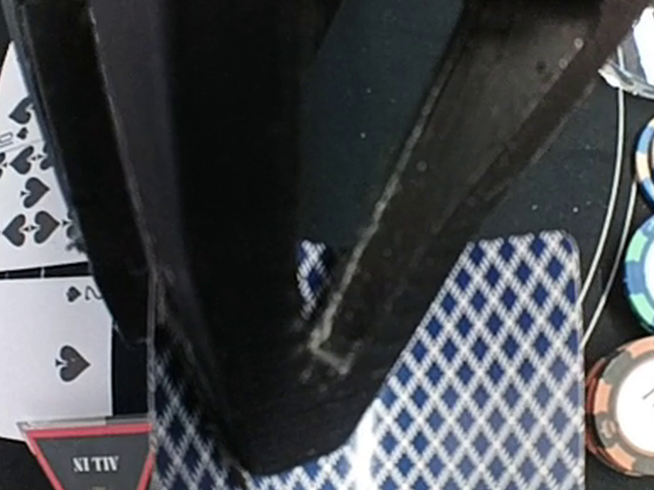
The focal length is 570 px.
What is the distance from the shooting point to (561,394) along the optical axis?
0.201 ft

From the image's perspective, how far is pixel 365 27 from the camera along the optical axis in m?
0.193

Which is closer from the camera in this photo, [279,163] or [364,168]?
[279,163]

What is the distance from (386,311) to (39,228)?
190mm

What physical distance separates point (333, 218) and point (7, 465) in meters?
0.159

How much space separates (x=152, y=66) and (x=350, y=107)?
0.525ft

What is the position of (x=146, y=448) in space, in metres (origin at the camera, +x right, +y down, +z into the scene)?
(-0.058, 0.065, 0.168)

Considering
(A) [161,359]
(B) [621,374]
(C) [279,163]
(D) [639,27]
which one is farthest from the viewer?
(D) [639,27]

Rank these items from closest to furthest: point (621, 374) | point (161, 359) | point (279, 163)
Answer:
1. point (279, 163)
2. point (161, 359)
3. point (621, 374)

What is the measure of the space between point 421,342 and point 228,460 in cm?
2.6

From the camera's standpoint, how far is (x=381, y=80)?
0.187 metres

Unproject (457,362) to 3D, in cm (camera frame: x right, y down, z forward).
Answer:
(1.5, 1.4, 6.3)

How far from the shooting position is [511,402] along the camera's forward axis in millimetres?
61

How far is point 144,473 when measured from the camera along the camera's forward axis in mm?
166

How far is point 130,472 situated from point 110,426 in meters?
0.016

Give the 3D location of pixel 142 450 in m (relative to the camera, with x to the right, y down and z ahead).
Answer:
(-0.059, 0.065, 0.168)

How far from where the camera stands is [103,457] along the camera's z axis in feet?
0.558

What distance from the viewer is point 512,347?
0.209 feet

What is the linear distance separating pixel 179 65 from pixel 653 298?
15.2cm

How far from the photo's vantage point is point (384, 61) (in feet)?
0.618

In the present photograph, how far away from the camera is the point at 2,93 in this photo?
0.228 meters

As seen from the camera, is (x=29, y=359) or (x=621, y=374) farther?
(x=29, y=359)

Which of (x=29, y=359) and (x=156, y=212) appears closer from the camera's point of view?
(x=156, y=212)
